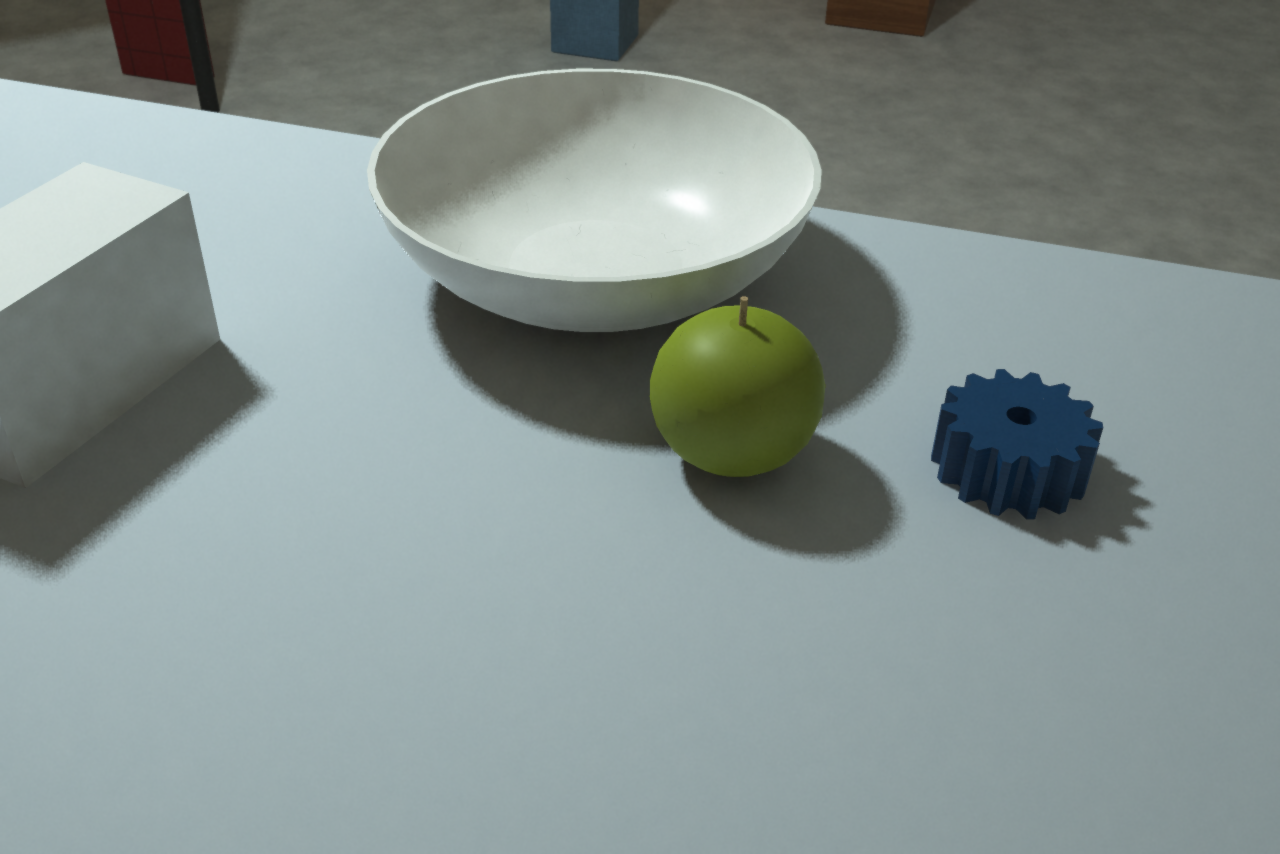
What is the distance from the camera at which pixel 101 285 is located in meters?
0.46

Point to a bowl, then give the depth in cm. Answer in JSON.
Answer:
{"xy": [594, 195], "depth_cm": 60.9}

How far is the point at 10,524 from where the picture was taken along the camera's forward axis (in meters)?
0.44

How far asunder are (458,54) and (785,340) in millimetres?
1956

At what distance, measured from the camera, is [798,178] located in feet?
1.82

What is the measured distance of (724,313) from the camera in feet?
1.48

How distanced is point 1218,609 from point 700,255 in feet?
0.84

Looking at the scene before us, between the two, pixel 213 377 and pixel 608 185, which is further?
pixel 608 185

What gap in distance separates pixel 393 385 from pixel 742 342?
0.14m

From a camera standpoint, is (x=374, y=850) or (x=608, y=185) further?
(x=608, y=185)

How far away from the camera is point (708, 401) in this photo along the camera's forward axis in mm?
433

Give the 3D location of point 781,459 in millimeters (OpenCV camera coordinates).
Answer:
(47, 11, 448)

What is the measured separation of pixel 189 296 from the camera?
1.653 feet

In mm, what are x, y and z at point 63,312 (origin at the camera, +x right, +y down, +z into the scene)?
(-194, -38, 449)

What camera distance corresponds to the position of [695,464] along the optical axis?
1.488ft

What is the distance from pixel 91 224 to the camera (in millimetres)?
468

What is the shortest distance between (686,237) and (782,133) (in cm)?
6.1

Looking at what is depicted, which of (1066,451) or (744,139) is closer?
(1066,451)
